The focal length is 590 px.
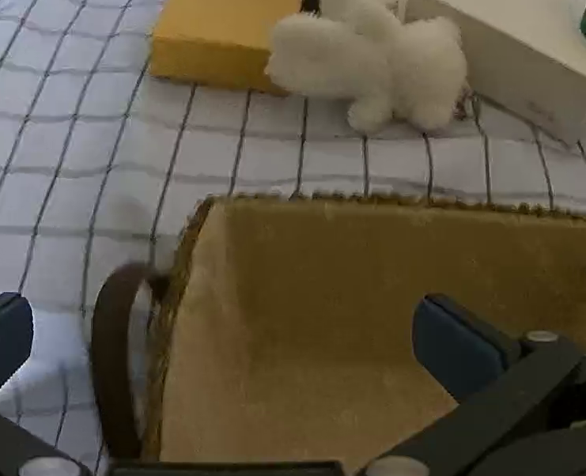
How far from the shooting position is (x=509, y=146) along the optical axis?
313 mm

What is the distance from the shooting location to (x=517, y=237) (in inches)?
10.63

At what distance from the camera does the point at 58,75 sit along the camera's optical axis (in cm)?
34.5

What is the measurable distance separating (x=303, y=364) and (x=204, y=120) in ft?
0.48

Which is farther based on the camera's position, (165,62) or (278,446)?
(165,62)

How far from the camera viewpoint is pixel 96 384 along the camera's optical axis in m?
0.16

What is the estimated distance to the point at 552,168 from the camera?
30.6 centimetres

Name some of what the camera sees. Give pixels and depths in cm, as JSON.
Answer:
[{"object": "yellow box", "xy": [221, 26], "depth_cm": 32.8}, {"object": "white plush toy", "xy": [379, 66], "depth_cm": 30.5}, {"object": "lined basket", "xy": [379, 216], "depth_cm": 26.3}, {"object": "white box", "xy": [498, 26], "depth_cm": 30.7}]

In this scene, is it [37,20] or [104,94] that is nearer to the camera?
[104,94]

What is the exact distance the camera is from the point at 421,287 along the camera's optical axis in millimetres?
282

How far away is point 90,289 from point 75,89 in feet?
0.45

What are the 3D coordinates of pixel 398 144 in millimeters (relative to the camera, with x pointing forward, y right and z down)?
(316, 58, -50)

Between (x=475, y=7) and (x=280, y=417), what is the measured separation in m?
0.25

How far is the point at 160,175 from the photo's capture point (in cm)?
30.2

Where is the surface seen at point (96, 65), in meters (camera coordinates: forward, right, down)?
(0.349, -0.124, -0.109)

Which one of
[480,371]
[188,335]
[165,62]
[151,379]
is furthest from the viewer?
[165,62]

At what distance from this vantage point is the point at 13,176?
30.5 cm

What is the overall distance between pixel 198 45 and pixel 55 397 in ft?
0.74
